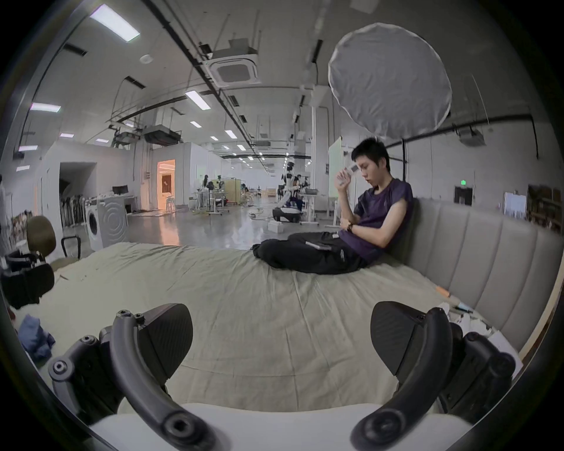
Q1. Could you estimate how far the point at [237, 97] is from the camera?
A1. roughly 525 centimetres

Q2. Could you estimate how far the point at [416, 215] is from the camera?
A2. roughly 66 centimetres

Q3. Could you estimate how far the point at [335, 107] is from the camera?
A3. roughly 525 centimetres

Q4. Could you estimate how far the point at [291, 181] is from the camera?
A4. roughly 410 centimetres

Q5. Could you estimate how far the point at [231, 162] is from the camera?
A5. roughly 677 centimetres

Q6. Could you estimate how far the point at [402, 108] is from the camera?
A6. roughly 71 centimetres

